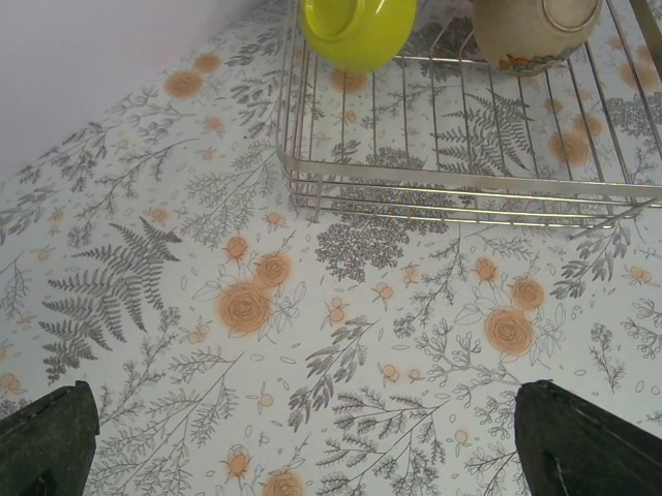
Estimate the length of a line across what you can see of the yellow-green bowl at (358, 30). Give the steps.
Real size ≈ 9.4 cm
Edge pixels: (305, 36), (408, 36)
Apparent size = 408 - 305 = 103 px
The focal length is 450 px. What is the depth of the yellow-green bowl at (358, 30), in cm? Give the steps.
Distance = focal length × real size / apparent size = 450 × 9.4 / 103 = 41.1 cm
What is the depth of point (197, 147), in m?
0.451
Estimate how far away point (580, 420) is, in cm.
7.3
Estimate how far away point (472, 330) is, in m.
0.370
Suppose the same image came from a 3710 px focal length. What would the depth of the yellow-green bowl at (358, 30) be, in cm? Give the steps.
Distance = focal length × real size / apparent size = 3710 × 9.4 / 103 = 338.6 cm
